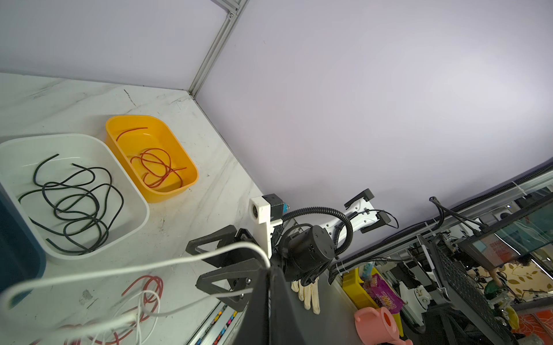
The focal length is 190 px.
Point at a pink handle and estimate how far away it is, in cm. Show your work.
Position in the image: (361, 312)
Edge pixels: (354, 317), (375, 310)
Size in the image = sqrt((375 - 354)^2 + (317 - 310)^2) = 22 px
Actual size: about 8.8 cm
Distance = focal length * actual size / size in the image = 190 * 8.8 / 22 = 76.0 cm
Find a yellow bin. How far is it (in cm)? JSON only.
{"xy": [156, 135], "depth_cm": 61.8}
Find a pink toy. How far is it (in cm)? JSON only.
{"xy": [375, 322], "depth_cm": 70.8}
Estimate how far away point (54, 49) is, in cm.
49.9
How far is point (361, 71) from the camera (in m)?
0.636
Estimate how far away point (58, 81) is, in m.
0.523
